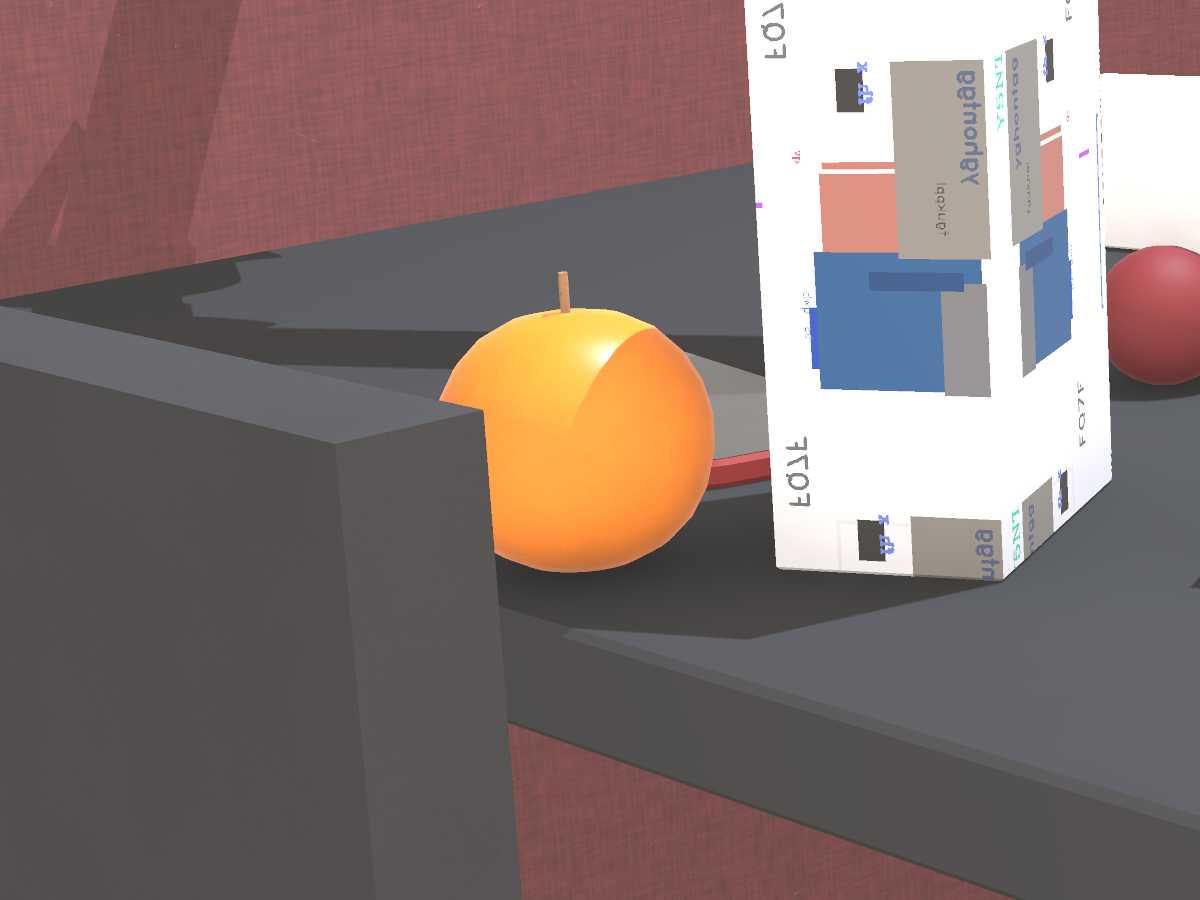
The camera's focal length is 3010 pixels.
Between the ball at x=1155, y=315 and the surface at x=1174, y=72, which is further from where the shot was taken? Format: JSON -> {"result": "surface at x=1174, y=72"}
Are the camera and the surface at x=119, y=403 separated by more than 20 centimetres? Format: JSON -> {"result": true}
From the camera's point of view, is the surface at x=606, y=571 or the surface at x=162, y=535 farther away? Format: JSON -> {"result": "surface at x=606, y=571"}
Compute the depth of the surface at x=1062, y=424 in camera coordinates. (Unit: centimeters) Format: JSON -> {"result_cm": 76.8}
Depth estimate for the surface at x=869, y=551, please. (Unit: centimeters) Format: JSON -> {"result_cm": 73.9}
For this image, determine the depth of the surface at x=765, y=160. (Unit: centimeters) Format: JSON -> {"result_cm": 72.6}
